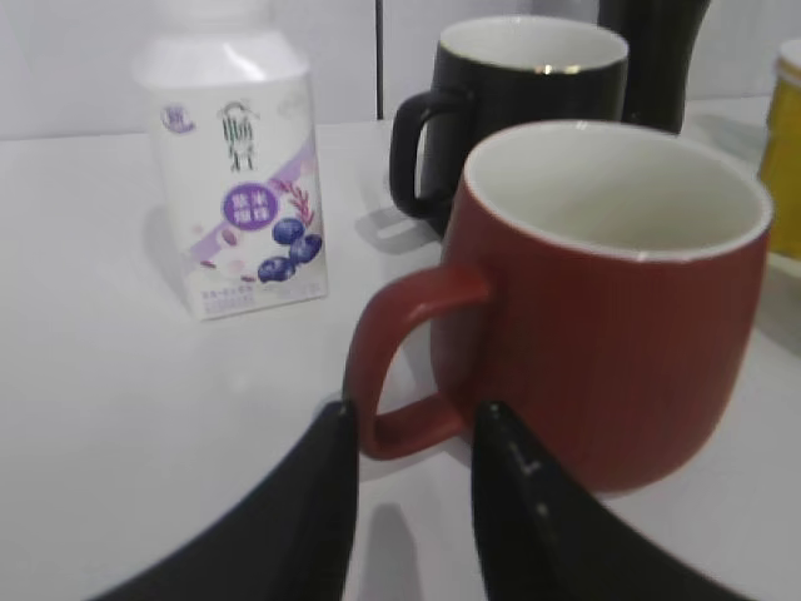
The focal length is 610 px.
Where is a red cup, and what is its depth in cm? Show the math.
Pixel: (602, 288)
Edges: (402, 277), (751, 329)
Size in the image = sqrt((751 - 402)^2 + (329 - 277)^2) = 353 px
Real size ≈ 8.7 cm
Depth = focal length * real size / size in the image = 610 * 8.7 / 353 = 15.0 cm
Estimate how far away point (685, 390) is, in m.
0.150
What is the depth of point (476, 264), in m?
0.160
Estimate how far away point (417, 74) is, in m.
0.410
